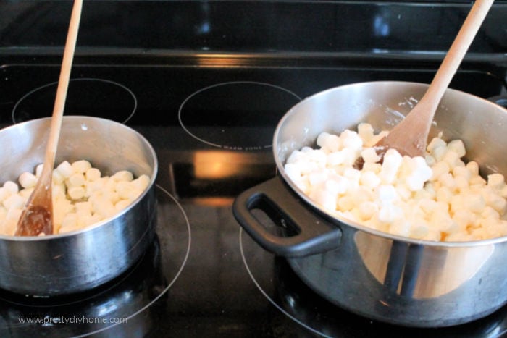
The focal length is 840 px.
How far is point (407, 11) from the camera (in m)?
1.056
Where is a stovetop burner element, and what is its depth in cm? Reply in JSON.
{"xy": [79, 100], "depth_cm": 105.1}
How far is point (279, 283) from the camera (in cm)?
81.7
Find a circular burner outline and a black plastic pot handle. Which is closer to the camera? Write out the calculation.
Circular burner outline: pixel (79, 79), depth ~ 107.8 cm
Black plastic pot handle: pixel (289, 220), depth ~ 73.6 cm
Compare the depths: 73.6 < 107.8
Closer: black plastic pot handle
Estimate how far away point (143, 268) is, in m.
0.831
